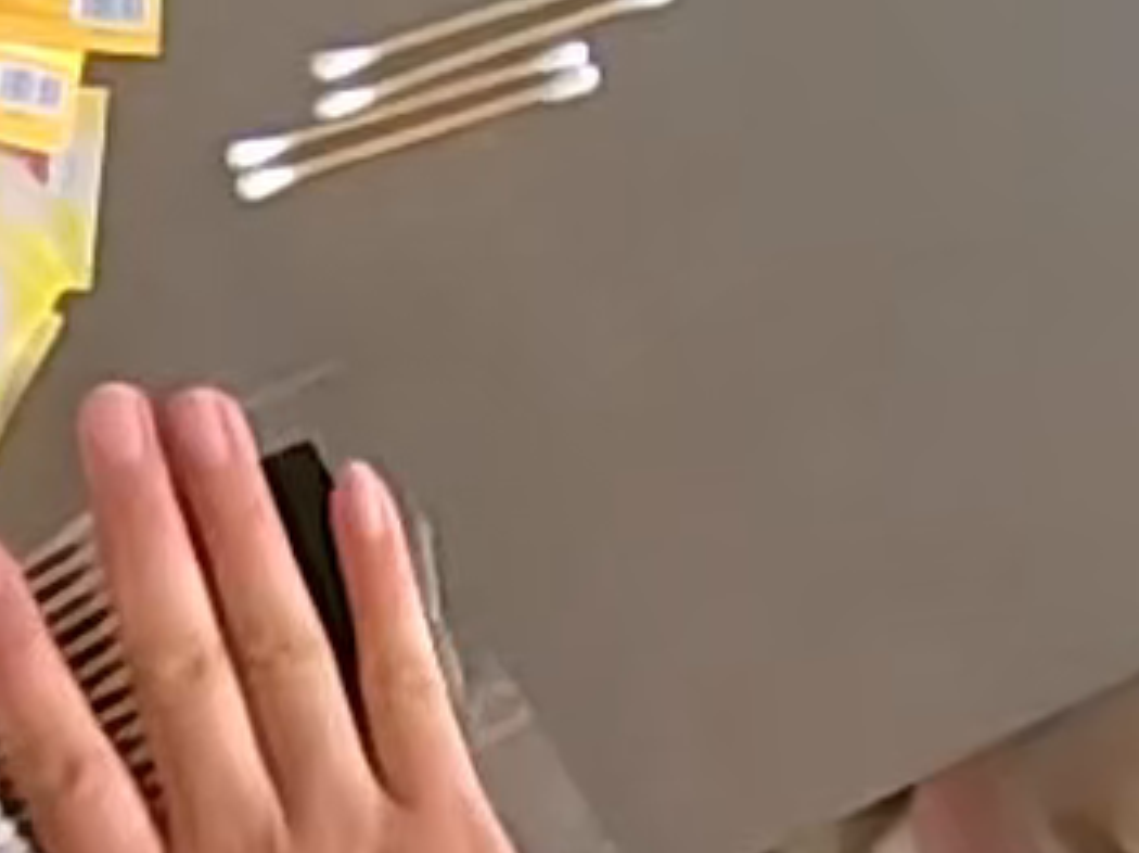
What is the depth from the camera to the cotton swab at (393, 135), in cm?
48.5
